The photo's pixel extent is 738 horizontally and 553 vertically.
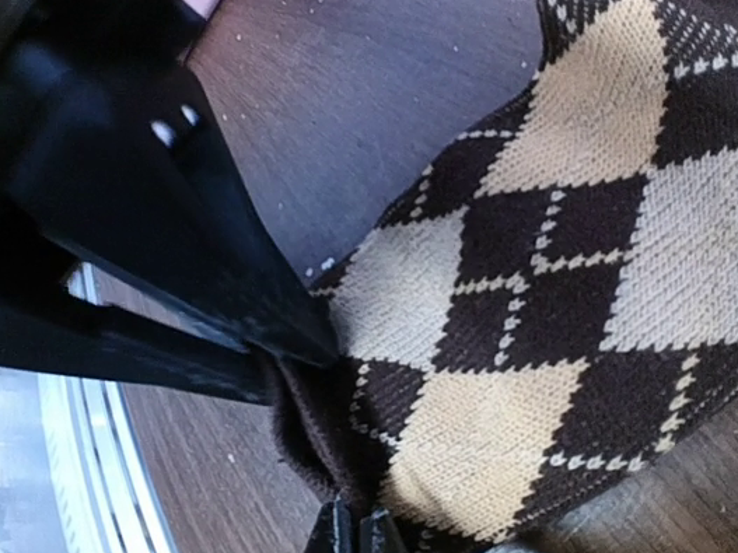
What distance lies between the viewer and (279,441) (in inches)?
4.21

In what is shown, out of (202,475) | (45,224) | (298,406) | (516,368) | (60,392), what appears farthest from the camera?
(60,392)

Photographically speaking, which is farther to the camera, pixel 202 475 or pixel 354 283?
pixel 202 475

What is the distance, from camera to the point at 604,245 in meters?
0.077

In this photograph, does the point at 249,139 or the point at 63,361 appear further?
the point at 249,139

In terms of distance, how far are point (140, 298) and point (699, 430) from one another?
219mm

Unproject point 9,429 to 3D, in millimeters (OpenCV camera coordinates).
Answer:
(-380, 165, 386)

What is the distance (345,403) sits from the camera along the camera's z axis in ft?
0.346

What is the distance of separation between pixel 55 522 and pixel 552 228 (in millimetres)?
342

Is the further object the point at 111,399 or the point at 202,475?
the point at 111,399

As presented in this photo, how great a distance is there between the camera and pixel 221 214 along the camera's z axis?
0.105 m

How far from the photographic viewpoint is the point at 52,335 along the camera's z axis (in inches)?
2.81

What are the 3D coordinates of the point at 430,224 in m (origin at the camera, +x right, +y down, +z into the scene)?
(0.013, -0.011, 0.103)

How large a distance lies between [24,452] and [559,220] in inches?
17.65

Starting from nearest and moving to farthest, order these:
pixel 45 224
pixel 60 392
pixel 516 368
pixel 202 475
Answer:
pixel 45 224 < pixel 516 368 < pixel 202 475 < pixel 60 392

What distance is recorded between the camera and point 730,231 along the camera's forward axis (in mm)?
63

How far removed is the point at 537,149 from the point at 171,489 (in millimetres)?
168

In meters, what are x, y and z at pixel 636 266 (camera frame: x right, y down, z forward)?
(0.046, -0.002, 0.072)

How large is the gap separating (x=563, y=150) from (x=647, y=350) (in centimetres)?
4.1

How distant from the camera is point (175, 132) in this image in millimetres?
98

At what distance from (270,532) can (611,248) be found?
11.5 centimetres

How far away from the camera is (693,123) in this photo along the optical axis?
0.067m

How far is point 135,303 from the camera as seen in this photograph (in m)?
0.213
